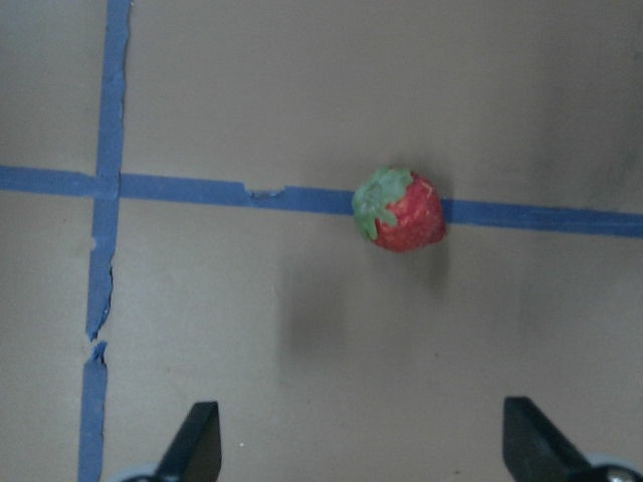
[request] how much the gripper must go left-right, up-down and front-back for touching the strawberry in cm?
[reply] Right 1.3 centimeters, up 7.0 centimeters and forward 0.7 centimeters.
